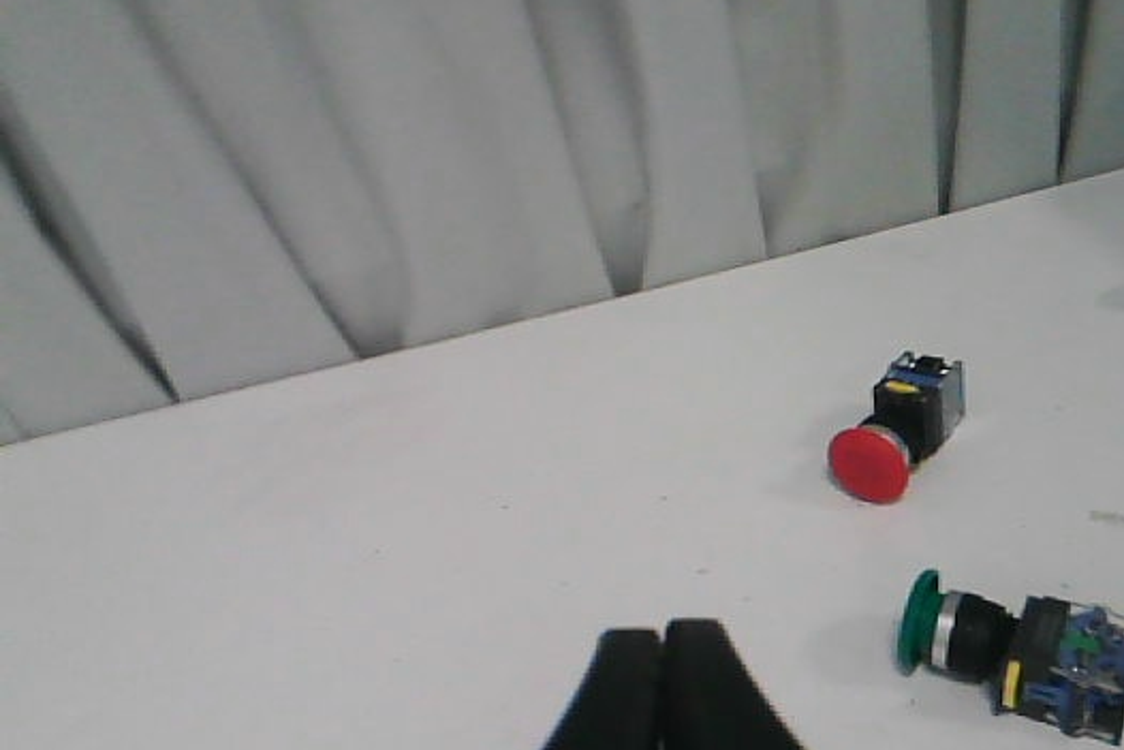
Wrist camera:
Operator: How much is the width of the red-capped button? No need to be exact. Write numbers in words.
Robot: Thirty-seven millimetres
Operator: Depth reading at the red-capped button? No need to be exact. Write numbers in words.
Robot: Four hundred sixty-four millimetres
